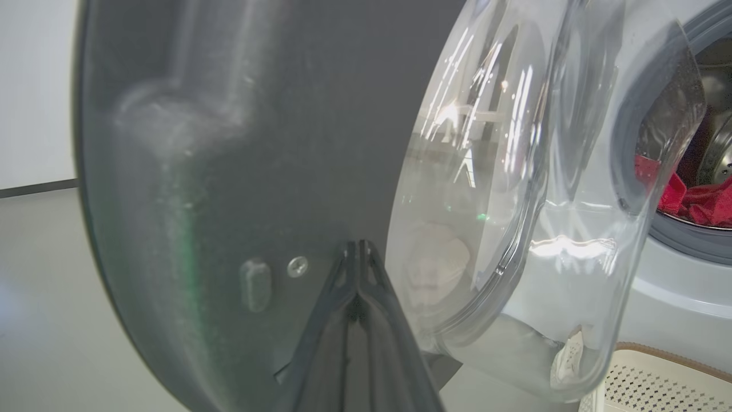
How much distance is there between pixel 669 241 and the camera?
14.05 inches

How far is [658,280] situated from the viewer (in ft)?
1.228

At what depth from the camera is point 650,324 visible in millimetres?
400

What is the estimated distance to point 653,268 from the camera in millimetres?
375

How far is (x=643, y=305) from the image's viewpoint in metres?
0.396

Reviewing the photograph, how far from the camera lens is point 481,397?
0.453 meters

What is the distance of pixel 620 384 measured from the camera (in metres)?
0.422

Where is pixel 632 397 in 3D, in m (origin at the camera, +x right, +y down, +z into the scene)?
(0.424, 0.312, 0.415)

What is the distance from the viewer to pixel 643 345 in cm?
40.0

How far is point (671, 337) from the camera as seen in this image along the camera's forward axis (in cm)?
39.0
